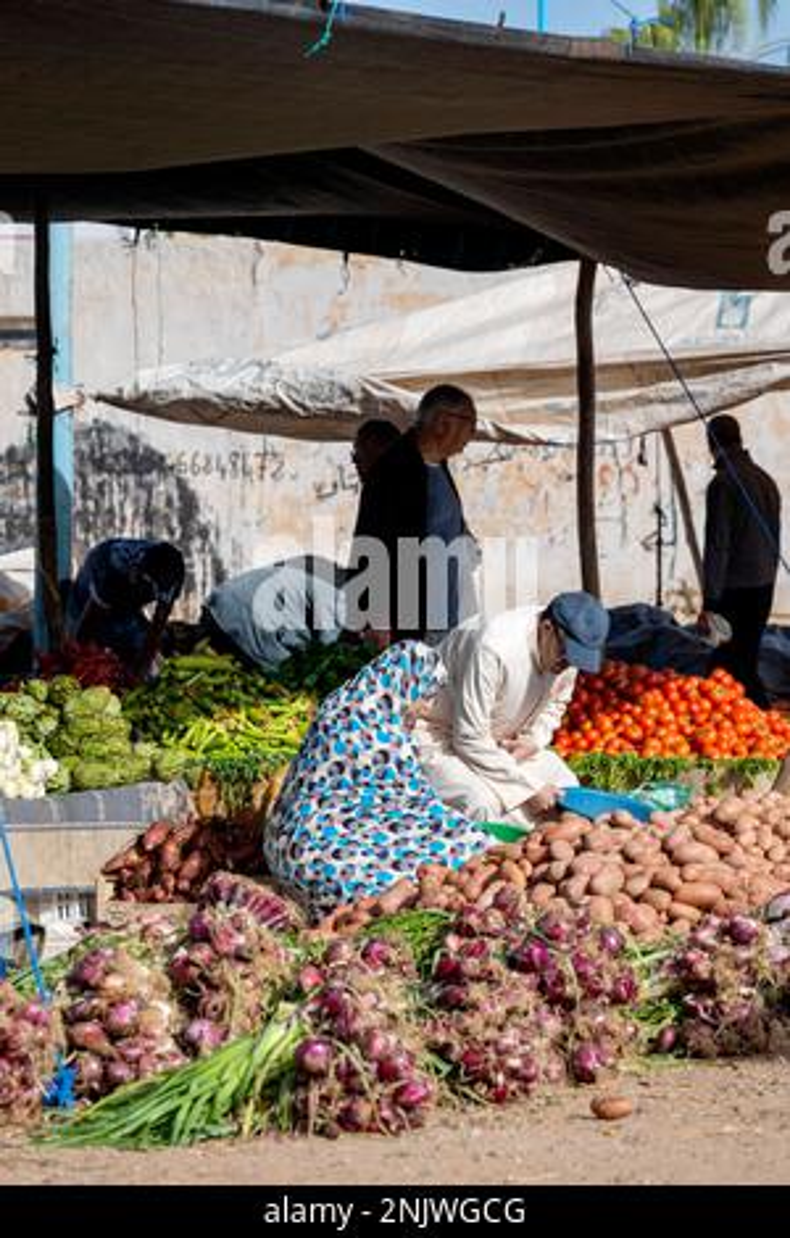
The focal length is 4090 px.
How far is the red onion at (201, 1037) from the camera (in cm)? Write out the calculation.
Opposite edges: (183, 1037), (225, 1037)
Actual size ≈ 8.7 cm
Size in pixels = 225 - 183 = 42 px
Depth = focal length * actual size / size in pixels = 4090 * 8.7 / 42 = 847.2 cm
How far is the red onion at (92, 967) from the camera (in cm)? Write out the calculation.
Opposite edges: (70, 969), (110, 969)
Actual size ≈ 8.5 cm
Size in pixels = 110 - 70 = 40 px
Depth = focal length * actual size / size in pixels = 4090 * 8.5 / 40 = 869.1 cm
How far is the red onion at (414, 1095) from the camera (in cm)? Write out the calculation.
Opposite edges: (392, 1095), (432, 1095)
Actual size ≈ 7.8 cm
Size in pixels = 432 - 392 = 40 px
Depth = focal length * actual size / size in pixels = 4090 * 7.8 / 40 = 797.5 cm
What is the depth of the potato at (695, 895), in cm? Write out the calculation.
Opposite edges: (676, 890), (722, 901)
Actual size ≈ 12.2 cm
Size in pixels = sqrt((722 - 676)^2 + (901 - 890)^2) = 47 px
Depth = focal length * actual size / size in pixels = 4090 * 12.2 / 47 = 1061.7 cm
